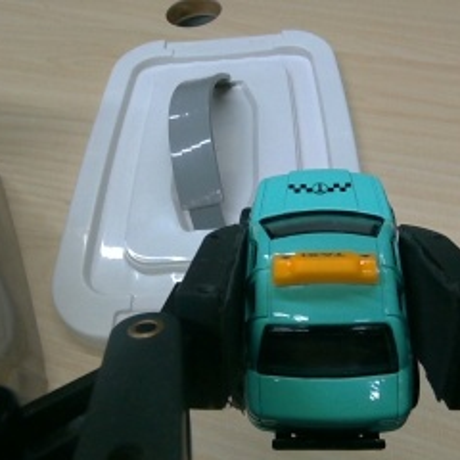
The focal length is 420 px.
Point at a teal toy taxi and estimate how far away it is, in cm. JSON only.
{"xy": [330, 374], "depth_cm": 7.8}
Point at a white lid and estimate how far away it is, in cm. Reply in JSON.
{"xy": [280, 119], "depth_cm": 27.6}
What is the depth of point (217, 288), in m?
0.072
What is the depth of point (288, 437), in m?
0.080
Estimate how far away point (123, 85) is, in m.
0.300
